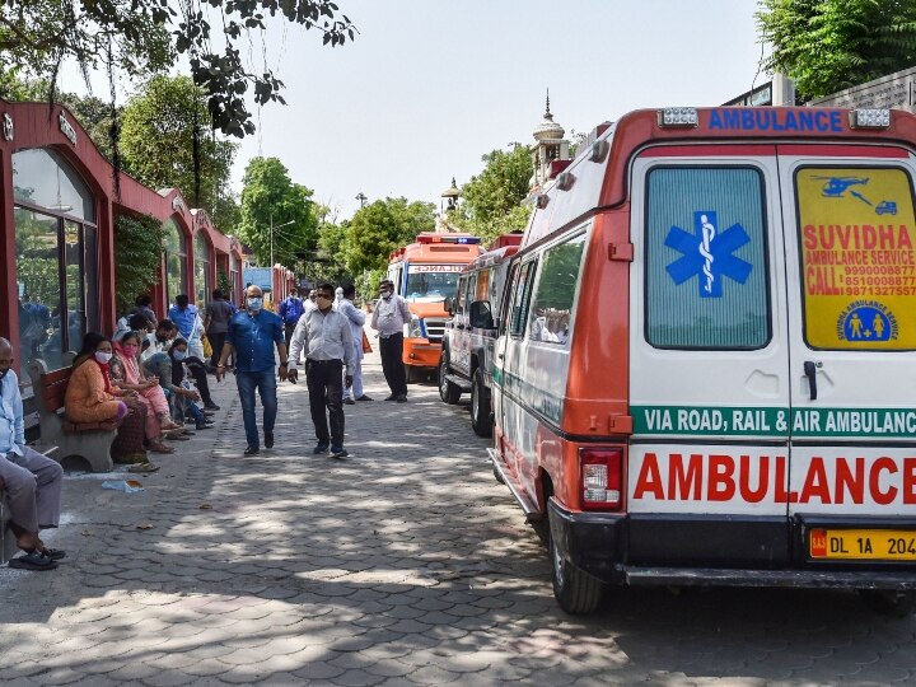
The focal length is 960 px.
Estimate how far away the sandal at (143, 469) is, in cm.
942.2
